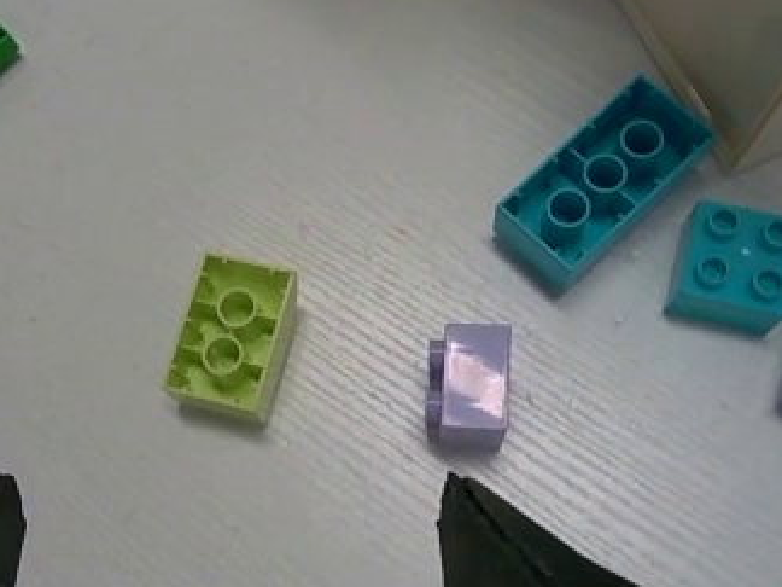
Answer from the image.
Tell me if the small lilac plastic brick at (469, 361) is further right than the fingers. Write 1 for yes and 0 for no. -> 1
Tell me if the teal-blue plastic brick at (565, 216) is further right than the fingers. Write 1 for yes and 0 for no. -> 1
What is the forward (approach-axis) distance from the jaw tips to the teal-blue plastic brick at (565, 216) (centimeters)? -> 15.5
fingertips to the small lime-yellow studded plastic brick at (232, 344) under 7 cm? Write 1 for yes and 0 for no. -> 0
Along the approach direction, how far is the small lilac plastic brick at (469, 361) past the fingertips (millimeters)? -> 100
